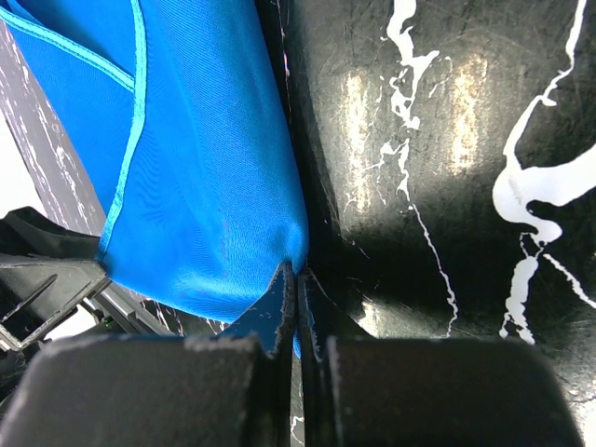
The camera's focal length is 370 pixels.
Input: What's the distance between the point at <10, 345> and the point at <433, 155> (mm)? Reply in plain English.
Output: From the point at <10, 345> to the point at <433, 155> it is 306 mm.
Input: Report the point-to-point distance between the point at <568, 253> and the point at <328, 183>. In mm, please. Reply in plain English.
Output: The straight-line distance between the point at <568, 253> and the point at <328, 183> is 70 mm.
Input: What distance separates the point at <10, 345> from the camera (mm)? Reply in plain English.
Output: The distance from the camera to the point at <10, 345> is 254 mm.
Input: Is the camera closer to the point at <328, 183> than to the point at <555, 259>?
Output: nope
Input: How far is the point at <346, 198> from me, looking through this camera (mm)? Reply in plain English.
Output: The point at <346, 198> sits 121 mm from the camera.
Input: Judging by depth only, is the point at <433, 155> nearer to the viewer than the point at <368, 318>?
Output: yep
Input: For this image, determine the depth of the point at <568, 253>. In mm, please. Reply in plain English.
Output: The point at <568, 253> lies at roughly 81 mm from the camera.
